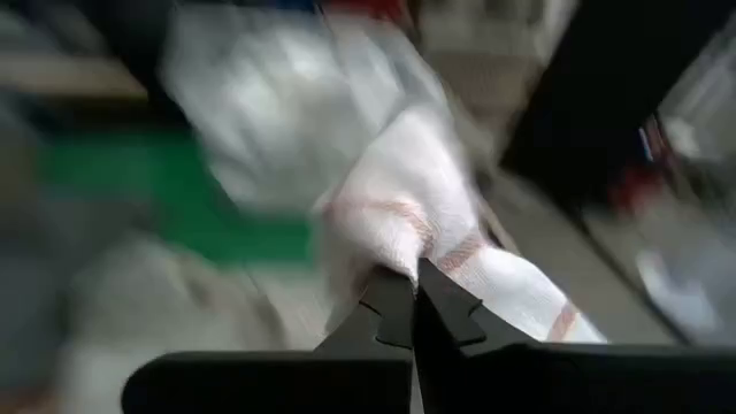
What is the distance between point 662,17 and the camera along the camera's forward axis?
1.32 metres

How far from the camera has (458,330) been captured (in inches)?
2.52

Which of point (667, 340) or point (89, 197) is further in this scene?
point (667, 340)

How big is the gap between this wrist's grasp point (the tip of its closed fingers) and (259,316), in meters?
0.22

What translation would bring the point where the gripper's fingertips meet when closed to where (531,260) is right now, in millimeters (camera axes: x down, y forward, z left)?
(215, 1533, -688)

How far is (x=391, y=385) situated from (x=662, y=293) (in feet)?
6.76

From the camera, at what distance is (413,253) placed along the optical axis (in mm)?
105

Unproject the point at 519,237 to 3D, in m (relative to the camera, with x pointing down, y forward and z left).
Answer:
(0.138, 1.733, -0.678)

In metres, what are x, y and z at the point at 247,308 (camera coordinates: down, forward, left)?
(0.082, 0.301, 0.102)

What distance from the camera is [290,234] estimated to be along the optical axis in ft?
1.35

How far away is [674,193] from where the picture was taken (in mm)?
2269

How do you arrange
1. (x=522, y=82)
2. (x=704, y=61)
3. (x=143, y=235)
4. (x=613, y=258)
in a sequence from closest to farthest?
(x=143, y=235), (x=704, y=61), (x=613, y=258), (x=522, y=82)

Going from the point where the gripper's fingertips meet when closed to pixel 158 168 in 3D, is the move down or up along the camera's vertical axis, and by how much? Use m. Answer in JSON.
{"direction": "up", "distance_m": 0.066}

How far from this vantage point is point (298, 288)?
0.34 meters

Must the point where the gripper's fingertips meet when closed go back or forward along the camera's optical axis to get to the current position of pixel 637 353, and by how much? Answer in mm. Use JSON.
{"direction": "back", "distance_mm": 75}

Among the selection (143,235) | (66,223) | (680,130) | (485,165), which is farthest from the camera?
(680,130)

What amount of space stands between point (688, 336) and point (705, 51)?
3.573 feet

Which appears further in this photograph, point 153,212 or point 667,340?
point 667,340

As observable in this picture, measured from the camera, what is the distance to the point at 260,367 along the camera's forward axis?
33mm

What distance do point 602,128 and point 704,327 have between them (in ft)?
3.04

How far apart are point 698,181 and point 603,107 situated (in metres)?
1.42

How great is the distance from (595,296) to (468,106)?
60.88 inches

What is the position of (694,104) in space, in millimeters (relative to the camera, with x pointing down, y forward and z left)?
(-730, 2597, -2254)

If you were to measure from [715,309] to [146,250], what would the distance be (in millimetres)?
2165

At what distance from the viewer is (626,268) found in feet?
5.60

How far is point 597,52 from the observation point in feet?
4.83

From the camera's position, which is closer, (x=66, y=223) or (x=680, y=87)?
(x=66, y=223)
